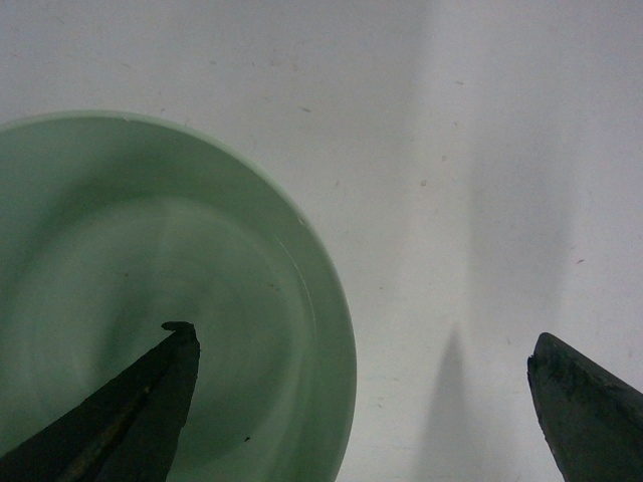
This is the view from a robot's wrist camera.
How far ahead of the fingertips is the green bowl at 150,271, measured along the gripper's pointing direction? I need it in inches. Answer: 1.1 in
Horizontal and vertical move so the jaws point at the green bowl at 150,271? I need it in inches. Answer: 2.6 in left; 0.0 in up
